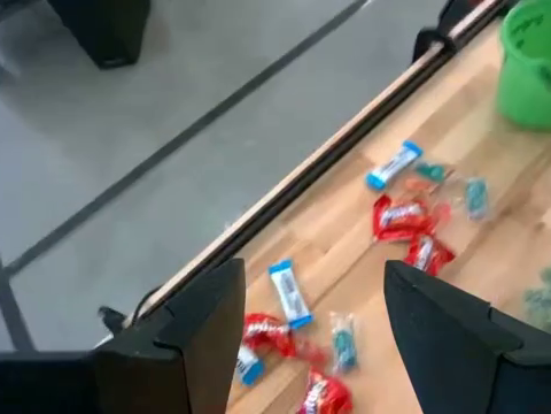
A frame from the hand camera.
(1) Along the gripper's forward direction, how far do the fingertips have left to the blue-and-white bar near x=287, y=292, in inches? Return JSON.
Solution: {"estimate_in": 13.2}
